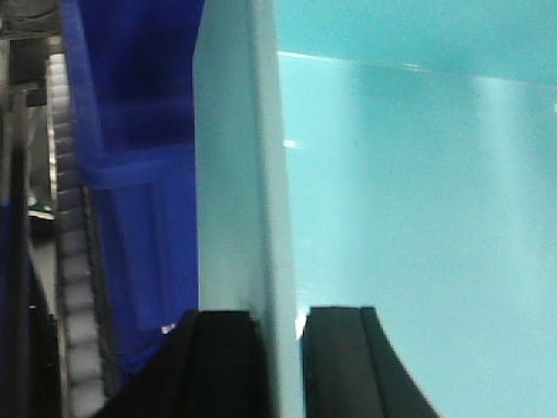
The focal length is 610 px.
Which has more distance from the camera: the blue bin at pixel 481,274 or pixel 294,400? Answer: It would be the blue bin at pixel 481,274.
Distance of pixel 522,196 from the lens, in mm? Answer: Depth: 249 mm.
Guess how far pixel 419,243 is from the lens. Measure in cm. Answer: Estimated at 23.3 cm.
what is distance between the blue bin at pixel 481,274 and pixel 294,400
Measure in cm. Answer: Estimated: 16.2 cm.
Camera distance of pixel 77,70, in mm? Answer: I'd estimate 458 mm.
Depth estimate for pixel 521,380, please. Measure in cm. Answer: Approximately 22.8 cm.
